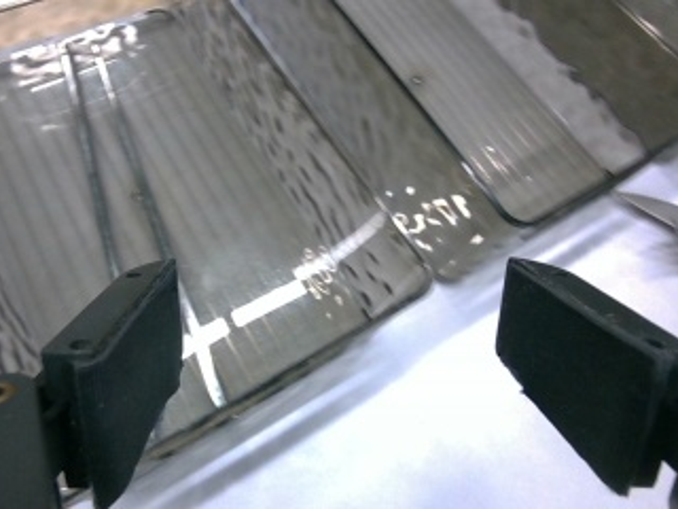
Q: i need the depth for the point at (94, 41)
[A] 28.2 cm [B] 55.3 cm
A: A
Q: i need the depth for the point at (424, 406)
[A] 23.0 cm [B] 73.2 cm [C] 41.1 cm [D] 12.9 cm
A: A
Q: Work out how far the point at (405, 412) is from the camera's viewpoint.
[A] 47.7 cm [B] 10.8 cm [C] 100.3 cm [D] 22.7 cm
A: D
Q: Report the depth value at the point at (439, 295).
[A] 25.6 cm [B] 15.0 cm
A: A
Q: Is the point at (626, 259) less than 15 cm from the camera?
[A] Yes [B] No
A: B
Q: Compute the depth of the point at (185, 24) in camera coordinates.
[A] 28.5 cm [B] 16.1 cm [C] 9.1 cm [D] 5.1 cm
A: A
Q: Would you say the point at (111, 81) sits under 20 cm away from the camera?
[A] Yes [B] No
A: B
